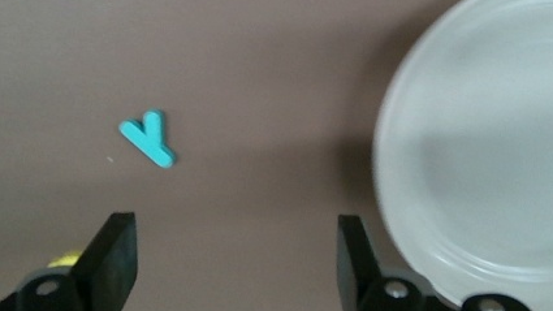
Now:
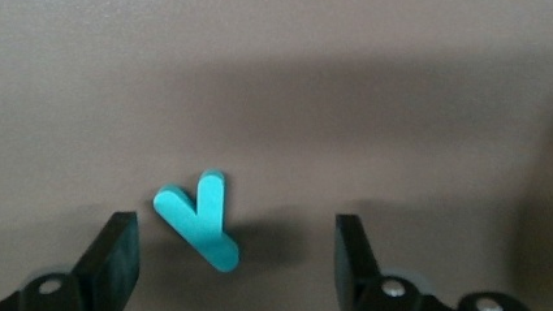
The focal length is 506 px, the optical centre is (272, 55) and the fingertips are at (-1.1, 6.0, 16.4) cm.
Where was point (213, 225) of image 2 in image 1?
[155, 140]
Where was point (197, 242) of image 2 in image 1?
[146, 150]
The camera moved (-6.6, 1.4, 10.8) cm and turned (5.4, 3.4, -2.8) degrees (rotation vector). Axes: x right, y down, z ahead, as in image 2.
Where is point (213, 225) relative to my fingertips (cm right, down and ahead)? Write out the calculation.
In image 1: (155, 140)
Lens distortion: small
Without the rotation = (155, 140) rotated by (-5.4, -3.4, 2.8) degrees = (115, 185)
Parallax in x = 115 − 213 = -98 px
Pixels from centre = 115 − 272 = -157 px
Depth = (focal length × move right − pixels from centre × move ahead) / parallax = (506 × (-6.6) − (-157) × 10.8) / (-98) = (-3339.6 − (-1695.6)) / (-98) = -1644 / (-98) = 16.8 cm
Right of the camera = (x − centre x) × depth / focal length = (213 − 272) × 16.8 / 506 = -2.0 cm
Down from the camera = (y − centre y) × depth / focal length = (225 − 55) × 16.8 / 506 = 5.6 cm
From the fingertips = (right, down, depth) − fingertips = (-2.0, 5.6, 16.8) − (-1.1, 6.0, 16.4) = (-0.9, -0.4, 0.4) cm
Between the fingers? yes
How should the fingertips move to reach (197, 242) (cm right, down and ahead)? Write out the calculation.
In image 1: (146, 150)
Lens distortion: small
Without the rotation = (146, 150) rotated by (-5.4, -3.4, 2.8) degrees = (104, 195)
Parallax in x = 104 − 197 = -93 px
Pixels from centre = 104 − 272 = -168 px
Depth = (focal length × move right − pixels from centre × move ahead) / parallax = (506 × (-6.6) − (-168) × 10.8) / (-93) = (-3339.6 − (-1814.4)) / (-93) = -1525.2 / (-93) = 16.4 cm
Right of the camera = (x − centre x) × depth / focal length = (197 − 272) × 16.4 / 506 = -2.4 cm
Down from the camera = (y − centre y) × depth / focal length = (242 − 55) × 16.4 / 506 = 6.1 cm
From the fingertips = (right, down, depth) − fingertips = (-2.4, 6.1, 16.4) − (-1.1, 6.0, 16.4) = (-1.3, 0.1, 0.0) cm
Between the fingers? yes
